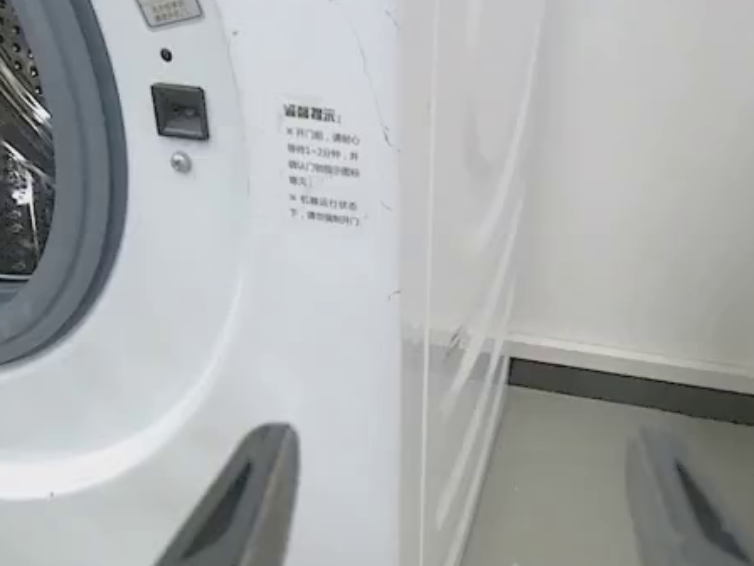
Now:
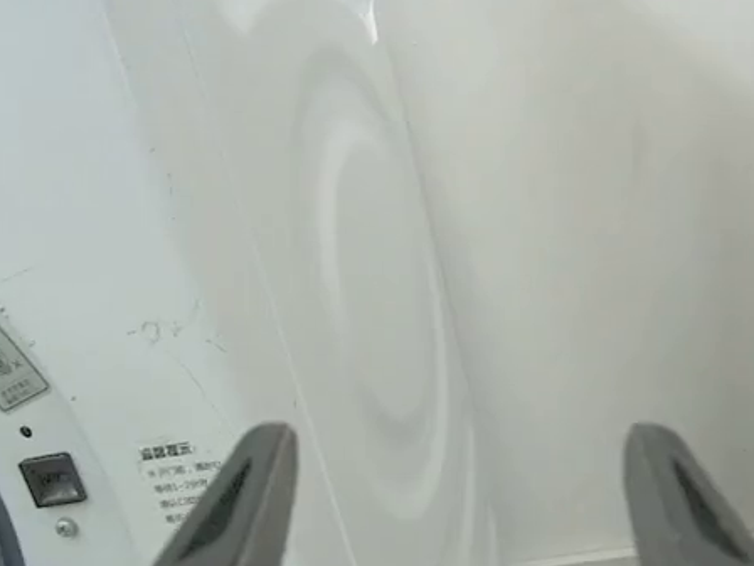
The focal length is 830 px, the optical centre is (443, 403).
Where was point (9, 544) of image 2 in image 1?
[118, 163]
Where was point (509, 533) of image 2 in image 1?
[520, 304]
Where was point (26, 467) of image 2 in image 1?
[157, 91]
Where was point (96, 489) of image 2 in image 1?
[225, 132]
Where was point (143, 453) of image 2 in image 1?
[287, 109]
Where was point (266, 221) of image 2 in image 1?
out of view
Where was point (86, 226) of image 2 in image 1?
out of view
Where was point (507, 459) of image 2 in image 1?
[542, 234]
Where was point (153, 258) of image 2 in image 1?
out of view
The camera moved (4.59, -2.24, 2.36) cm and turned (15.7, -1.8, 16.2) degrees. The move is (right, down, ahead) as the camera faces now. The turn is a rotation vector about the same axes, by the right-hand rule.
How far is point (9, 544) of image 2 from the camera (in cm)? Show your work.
In image 1: (118, 163)
Lens distortion: small
Without the rotation = (118, 163) rotated by (-15.7, 1.8, -16.2) degrees = (135, 487)
Shift in x = 135 - 9 = 126 px
Pixels from centre = 135 - 443 = -308 px
Depth = (focal length * move right - pixels from centre * move ahead) / shift = (830 * 4.59 - (-308) * 2.36) / 126 = (3809.7 - (-726.88)) / 126 = 4536.58 / 126 = 36.0 cm
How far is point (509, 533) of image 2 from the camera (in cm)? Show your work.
In image 1: (520, 304)
Lens distortion: small
Without the rotation = (520, 304) rotated by (-15.7, 1.8, -16.2) degrees = (548, 508)
Shift in x = 548 - 509 = 39 px
Pixels from centre = 548 - 443 = 105 px
Depth = (focal length * move right - pixels from centre * move ahead) / shift = (830 * 4.59 - 105 * 2.36) / 39 = (3809.7 - 247.8) / 39 = 3561.9 / 39 = 91.3 cm
